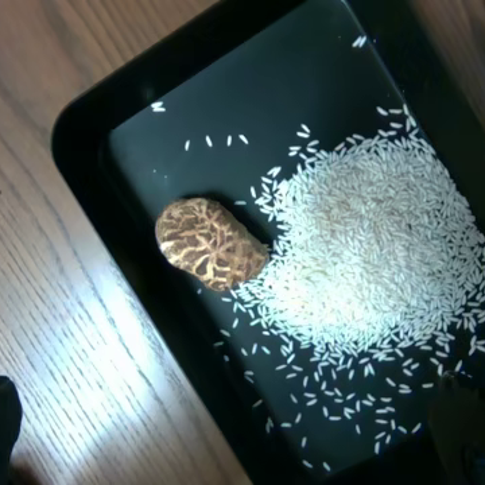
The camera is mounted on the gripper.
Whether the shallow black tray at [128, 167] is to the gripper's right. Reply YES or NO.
NO
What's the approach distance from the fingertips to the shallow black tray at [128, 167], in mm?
182
